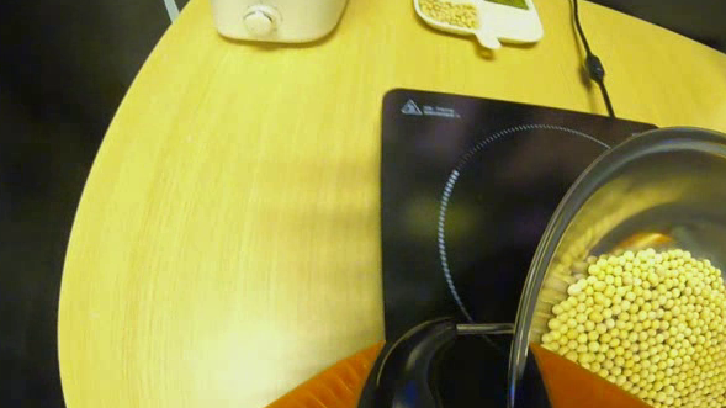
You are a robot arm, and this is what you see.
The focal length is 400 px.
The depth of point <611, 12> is 45.9 centimetres.
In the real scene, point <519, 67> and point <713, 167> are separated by 25.3 centimetres, point to point.
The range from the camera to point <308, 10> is 30.7 centimetres.
